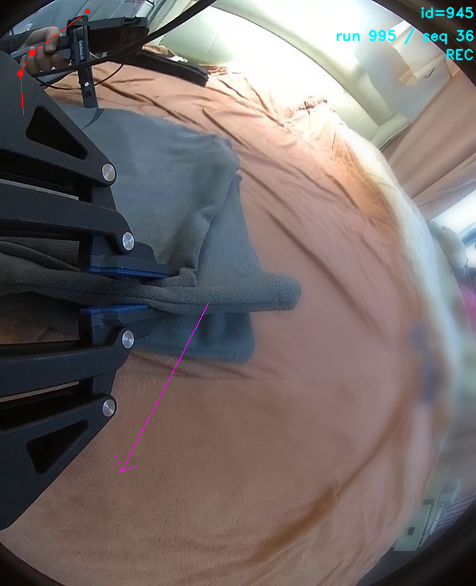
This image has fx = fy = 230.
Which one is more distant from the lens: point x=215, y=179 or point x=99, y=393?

point x=215, y=179

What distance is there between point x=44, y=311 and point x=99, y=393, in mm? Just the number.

71

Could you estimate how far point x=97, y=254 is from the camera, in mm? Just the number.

70

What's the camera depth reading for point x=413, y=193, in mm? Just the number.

934

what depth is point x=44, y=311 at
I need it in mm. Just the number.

103

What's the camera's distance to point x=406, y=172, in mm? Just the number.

942

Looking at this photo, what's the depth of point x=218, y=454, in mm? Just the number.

123

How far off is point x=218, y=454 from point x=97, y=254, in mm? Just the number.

130

